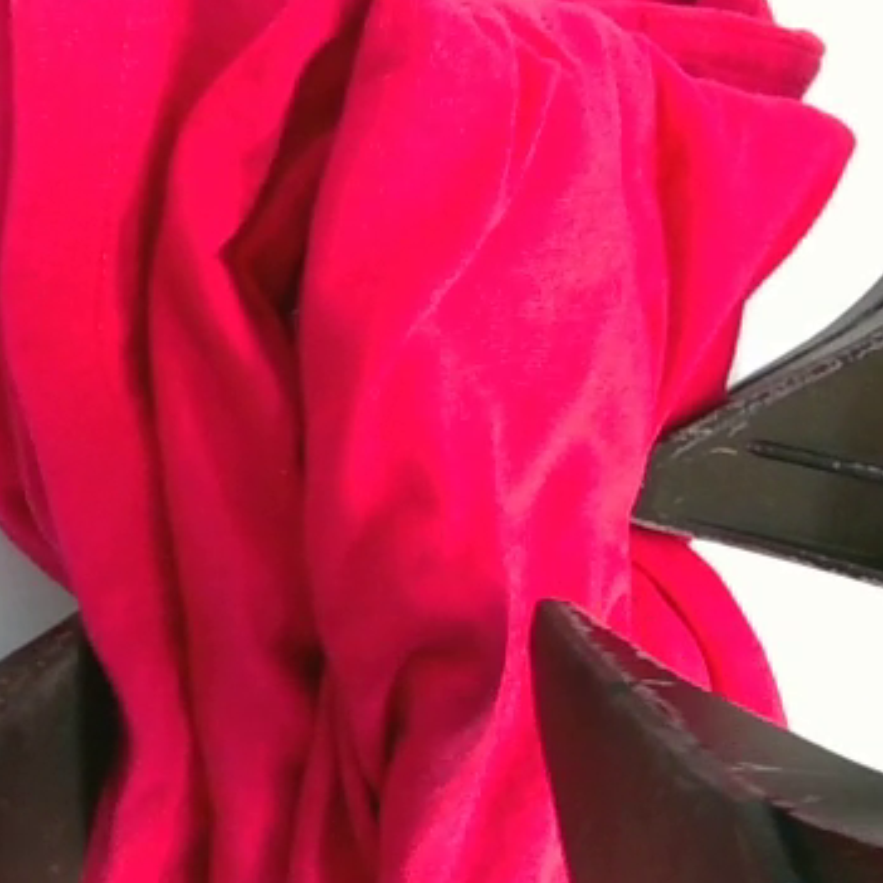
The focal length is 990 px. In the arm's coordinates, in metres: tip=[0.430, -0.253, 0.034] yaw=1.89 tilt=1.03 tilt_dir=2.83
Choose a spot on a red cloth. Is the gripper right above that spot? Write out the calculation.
Red cloth: pixel (305, 242)
Going straight down, the gripper lands at: (316, 625)
Offset right in the picture: about -0.008 m
Offset up in the picture: about 0.055 m
Picture right, in the arm's axes = (cos(yaw), sin(yaw)) = (cos(1.89), sin(1.89)) = (-0.314, 0.949)
Picture up, in the arm's axes = (-sin(yaw), cos(yaw)) = (-0.949, -0.314)
Move = offset right * picture right + offset up * picture up = -0.008 * (-0.314, 0.949) + 0.055 * (-0.949, -0.314) = (-0.050, -0.025) m
Goal = tip + move = (0.430, -0.253) + (-0.050, -0.025) = (0.380, -0.278) m
Length of the move = sqrt((-0.050)^2 + (-0.025)^2) = 0.056 m
Lined up (within 0.02 m)? 0.056 >= 0.02, so no
